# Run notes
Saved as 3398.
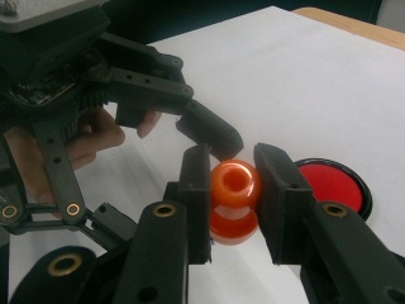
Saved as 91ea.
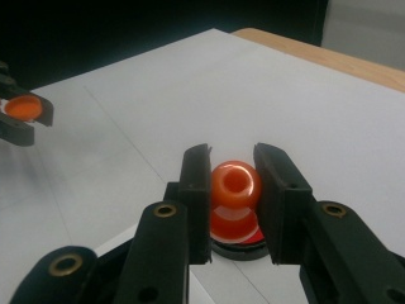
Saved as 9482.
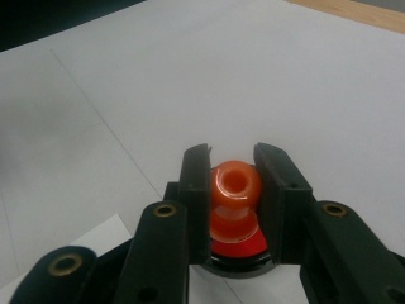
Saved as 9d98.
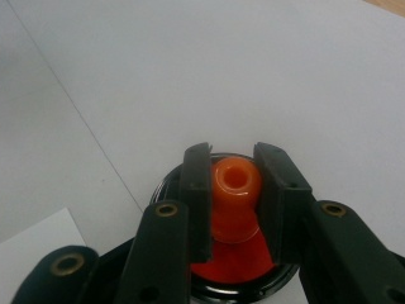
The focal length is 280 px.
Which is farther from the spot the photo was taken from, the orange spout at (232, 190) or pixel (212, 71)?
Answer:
pixel (212, 71)
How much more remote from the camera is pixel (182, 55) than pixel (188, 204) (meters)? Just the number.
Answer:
0.141
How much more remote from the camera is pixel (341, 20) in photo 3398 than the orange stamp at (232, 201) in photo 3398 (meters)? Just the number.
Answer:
0.411
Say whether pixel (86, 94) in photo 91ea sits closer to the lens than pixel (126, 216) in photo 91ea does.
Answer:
No
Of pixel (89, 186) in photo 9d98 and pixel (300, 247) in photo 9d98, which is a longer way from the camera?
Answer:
pixel (89, 186) in photo 9d98
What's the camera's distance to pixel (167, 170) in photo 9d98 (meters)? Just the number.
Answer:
0.148
